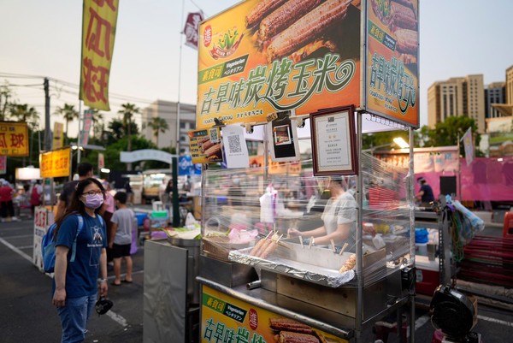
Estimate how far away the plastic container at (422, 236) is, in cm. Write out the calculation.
Endpoints: (421, 227), (421, 243)
Physical span ≈ 28.4 cm
Span in the image = 243 - 227 = 16 px
Focal length ≈ 330 px
Depth = focal length × physical span / span in the image = 330 × 28.4 / 16 = 585.8 cm
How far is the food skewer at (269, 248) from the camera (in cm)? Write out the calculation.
Endpoints: (278, 236), (264, 258)
Physical span ≈ 23.4 cm
Span in the image = √((278 - 264)² + (258 - 236)²) = 26 px
Depth = focal length × physical span / span in the image = 330 × 23.4 / 26 = 297.0 cm
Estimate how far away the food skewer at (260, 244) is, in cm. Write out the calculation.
Endpoints: (272, 231), (253, 256)
Physical span ≈ 28.5 cm
Span in the image = √((272 - 253)² + (256 - 231)²) = 31 px
Depth = focal length × physical span / span in the image = 330 × 28.5 / 31 = 303.4 cm
